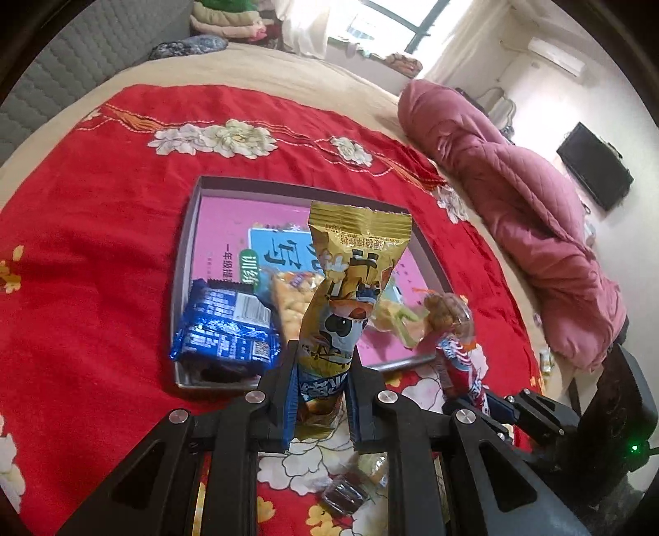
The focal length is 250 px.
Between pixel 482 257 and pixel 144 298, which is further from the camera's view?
pixel 482 257

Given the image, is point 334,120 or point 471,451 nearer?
point 471,451

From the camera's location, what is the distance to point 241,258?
24.0cm

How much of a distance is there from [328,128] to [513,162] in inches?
21.03

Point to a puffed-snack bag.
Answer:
[292,297]

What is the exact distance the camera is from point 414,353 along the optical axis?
0.254 meters

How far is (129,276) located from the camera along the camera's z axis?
176 mm

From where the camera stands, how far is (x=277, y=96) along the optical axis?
1.600 ft

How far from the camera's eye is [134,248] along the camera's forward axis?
0.594 ft

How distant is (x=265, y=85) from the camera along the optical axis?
0.563 m

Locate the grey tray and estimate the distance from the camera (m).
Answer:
[183,264], 0.191 m

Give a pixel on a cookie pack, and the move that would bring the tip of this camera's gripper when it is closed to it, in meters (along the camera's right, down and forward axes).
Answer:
(226, 325), offset (-0.064, -0.006, 0.027)

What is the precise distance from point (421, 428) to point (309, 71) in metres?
1.316

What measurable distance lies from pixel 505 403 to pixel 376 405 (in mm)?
142

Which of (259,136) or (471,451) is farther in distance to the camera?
(259,136)

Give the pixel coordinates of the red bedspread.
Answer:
[82,256]

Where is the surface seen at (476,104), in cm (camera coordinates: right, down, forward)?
(199.0, -232.6, 226.9)

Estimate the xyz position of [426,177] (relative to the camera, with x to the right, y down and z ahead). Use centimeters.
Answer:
(23.5, -23.9, 51.5)

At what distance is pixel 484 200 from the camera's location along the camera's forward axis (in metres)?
0.639

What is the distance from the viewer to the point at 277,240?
0.272 meters

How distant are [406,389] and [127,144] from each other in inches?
19.11
